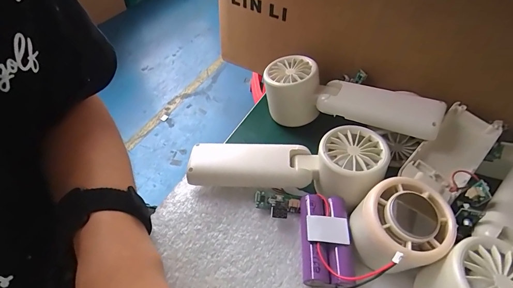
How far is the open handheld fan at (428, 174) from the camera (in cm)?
23.5
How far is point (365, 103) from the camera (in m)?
0.268
